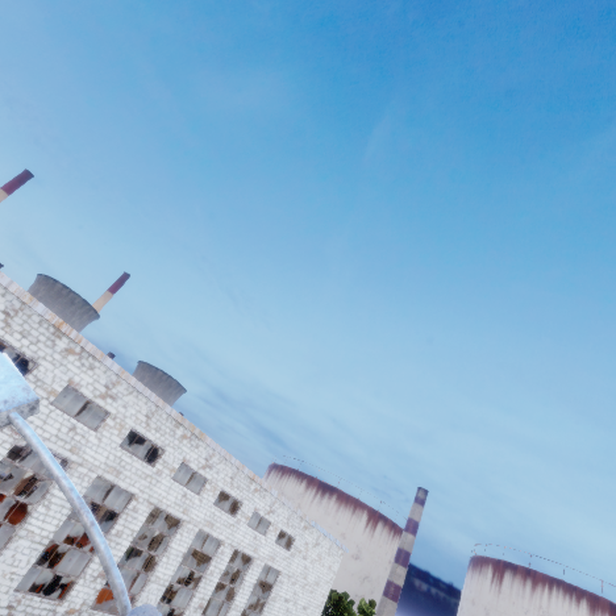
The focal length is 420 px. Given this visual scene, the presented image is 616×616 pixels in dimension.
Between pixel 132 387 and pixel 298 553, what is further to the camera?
pixel 298 553

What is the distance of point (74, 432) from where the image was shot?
2087cm

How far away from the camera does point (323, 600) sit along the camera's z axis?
42.5 meters

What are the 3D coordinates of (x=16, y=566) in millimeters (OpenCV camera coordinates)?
(-12482, 11021, 19790)

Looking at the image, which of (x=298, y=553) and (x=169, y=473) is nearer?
(x=169, y=473)

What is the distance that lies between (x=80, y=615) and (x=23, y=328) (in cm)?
1481

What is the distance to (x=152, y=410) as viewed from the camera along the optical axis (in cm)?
2410

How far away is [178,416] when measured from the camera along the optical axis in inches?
996

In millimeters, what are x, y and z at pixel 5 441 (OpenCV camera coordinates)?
(-12457, 5429, 18655)

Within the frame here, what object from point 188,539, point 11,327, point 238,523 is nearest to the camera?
point 11,327

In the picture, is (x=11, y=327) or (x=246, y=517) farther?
(x=246, y=517)

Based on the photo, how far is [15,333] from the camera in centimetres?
1825

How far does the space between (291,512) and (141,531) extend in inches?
726

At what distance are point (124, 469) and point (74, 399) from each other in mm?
19486

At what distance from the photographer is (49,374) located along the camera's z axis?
19569 mm

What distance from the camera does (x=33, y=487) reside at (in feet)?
180

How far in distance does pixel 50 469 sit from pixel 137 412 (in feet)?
71.5

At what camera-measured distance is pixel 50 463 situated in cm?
328

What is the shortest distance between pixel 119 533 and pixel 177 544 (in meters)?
4.51

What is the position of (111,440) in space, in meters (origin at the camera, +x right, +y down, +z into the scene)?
(-9.86, 6.56, 22.44)

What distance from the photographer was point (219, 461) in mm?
28789

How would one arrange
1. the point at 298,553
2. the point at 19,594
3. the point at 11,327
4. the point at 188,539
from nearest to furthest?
1. the point at 11,327
2. the point at 19,594
3. the point at 188,539
4. the point at 298,553

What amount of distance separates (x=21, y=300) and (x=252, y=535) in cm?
2352
